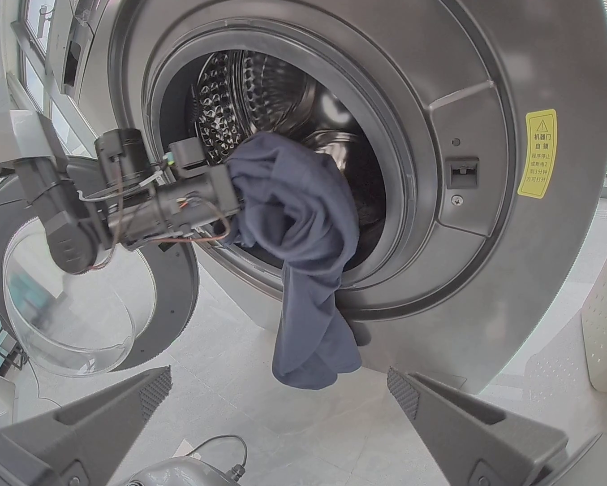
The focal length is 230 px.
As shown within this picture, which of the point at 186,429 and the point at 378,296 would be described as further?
the point at 186,429

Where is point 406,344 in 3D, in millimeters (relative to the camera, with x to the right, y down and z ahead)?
(160, 151, 324)

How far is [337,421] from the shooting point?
418mm

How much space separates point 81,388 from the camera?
2.295ft

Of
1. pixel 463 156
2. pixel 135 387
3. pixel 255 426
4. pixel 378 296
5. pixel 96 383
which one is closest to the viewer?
pixel 135 387

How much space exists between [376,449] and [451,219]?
458mm

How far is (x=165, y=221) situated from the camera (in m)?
0.201

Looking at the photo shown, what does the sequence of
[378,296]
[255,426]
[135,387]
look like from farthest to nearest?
1. [255,426]
2. [378,296]
3. [135,387]

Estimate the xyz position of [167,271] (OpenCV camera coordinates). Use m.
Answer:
(-0.236, 0.050, 0.362)

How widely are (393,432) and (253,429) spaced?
32.0 cm

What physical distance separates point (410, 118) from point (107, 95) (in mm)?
350

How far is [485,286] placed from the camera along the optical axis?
0.178 meters

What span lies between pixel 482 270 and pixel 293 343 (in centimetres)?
24.1

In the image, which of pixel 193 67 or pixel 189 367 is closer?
pixel 193 67

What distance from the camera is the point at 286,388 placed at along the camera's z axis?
513mm

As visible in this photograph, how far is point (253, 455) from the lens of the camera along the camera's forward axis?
399mm

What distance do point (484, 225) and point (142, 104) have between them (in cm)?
36.1

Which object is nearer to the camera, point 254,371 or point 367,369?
point 367,369

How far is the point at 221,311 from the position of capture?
802 mm

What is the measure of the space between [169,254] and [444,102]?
40.2 cm

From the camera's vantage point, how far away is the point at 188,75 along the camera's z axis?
0.625 feet

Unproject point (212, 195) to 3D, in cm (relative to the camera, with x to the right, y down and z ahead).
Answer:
(-8.6, -4.6, 20.8)

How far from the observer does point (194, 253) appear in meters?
0.395
